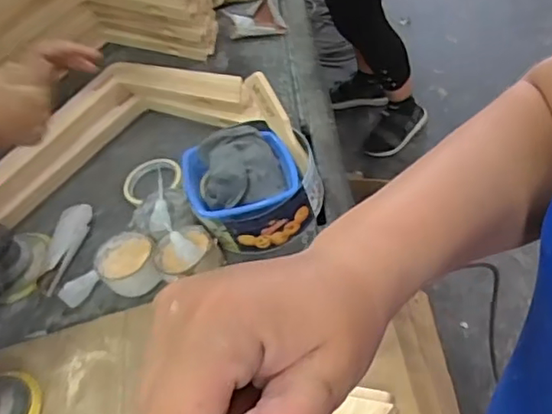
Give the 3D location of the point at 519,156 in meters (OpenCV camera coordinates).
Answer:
(0.142, -0.030, 0.311)

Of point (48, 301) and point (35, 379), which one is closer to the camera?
point (35, 379)

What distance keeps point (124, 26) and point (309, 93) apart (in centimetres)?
43.3

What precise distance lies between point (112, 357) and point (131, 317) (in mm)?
55

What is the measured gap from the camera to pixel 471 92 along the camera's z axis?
1.921 meters

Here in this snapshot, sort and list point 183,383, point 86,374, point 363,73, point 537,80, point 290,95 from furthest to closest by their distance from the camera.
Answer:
point 363,73 → point 290,95 → point 86,374 → point 537,80 → point 183,383

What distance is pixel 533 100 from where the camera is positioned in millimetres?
334

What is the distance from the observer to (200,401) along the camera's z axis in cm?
17.6

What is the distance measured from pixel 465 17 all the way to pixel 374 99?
55.7 cm

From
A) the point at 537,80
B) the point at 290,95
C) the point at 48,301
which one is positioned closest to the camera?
the point at 537,80

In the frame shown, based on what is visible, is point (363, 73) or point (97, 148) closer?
point (97, 148)

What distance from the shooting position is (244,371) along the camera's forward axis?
0.182 m

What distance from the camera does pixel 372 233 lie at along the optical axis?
0.242 metres

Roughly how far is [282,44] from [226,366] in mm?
1024

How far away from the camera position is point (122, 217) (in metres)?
0.968

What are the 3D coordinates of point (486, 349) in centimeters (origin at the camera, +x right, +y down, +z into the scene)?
(50.1, 33.9, 129.9)

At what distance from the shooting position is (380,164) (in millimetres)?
1808

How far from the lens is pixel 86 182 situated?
1077mm

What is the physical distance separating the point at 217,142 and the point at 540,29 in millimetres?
1713

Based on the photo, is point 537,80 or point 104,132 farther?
point 104,132

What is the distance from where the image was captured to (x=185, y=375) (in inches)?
6.96

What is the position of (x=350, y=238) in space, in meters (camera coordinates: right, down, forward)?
(0.032, 0.013, 0.238)

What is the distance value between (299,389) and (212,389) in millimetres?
26
